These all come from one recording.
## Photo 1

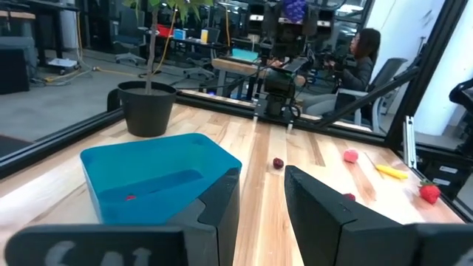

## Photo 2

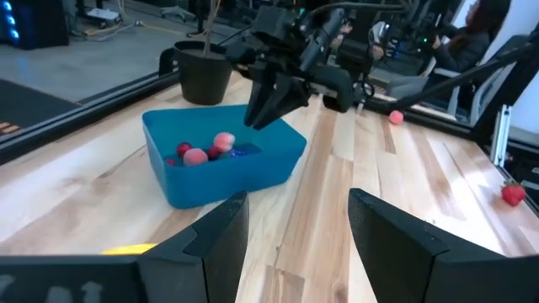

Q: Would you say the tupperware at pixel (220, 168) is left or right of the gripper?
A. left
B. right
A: A
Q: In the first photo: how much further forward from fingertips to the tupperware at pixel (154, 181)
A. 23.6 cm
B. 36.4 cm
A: A
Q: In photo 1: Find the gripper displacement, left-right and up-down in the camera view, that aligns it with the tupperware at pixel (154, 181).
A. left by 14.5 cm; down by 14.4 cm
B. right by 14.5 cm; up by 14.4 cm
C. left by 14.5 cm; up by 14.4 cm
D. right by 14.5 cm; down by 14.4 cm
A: A
